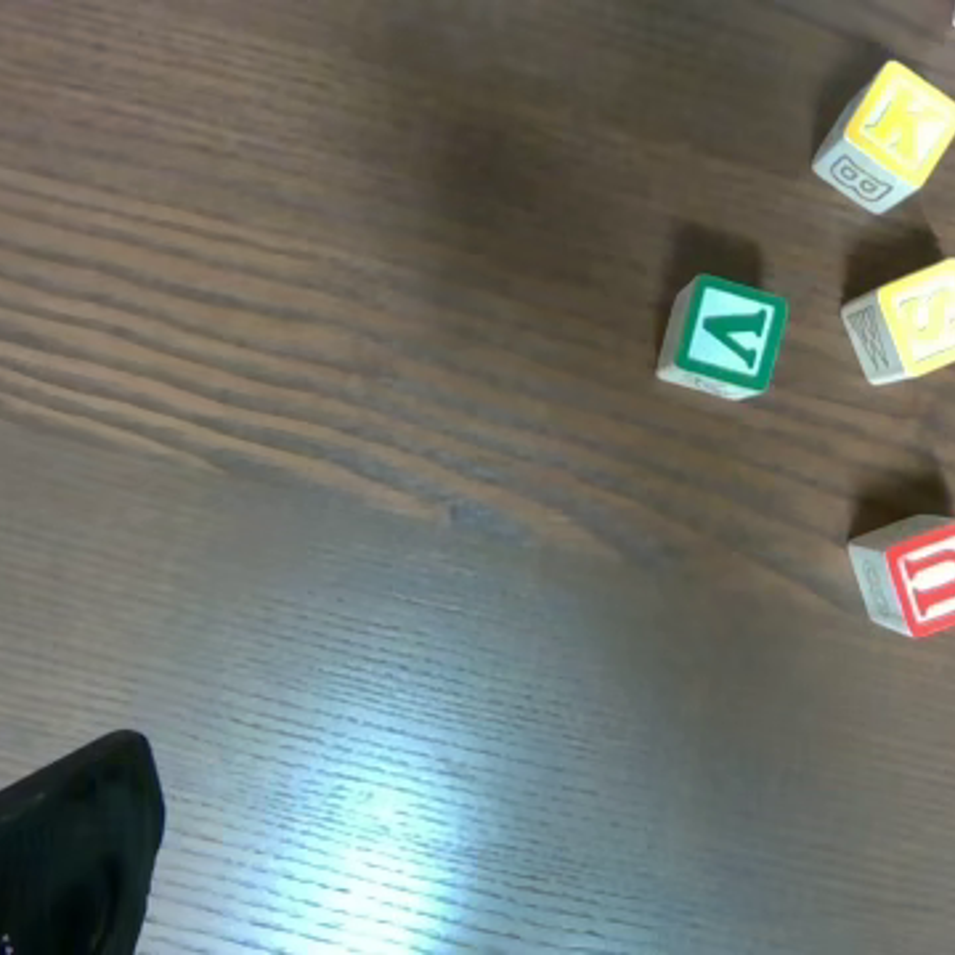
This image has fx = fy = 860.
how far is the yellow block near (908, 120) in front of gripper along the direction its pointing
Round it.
9 inches

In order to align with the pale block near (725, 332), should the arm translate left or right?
right

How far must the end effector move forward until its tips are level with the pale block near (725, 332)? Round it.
7 inches

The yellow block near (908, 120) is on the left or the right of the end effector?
right

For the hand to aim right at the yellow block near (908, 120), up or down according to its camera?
up

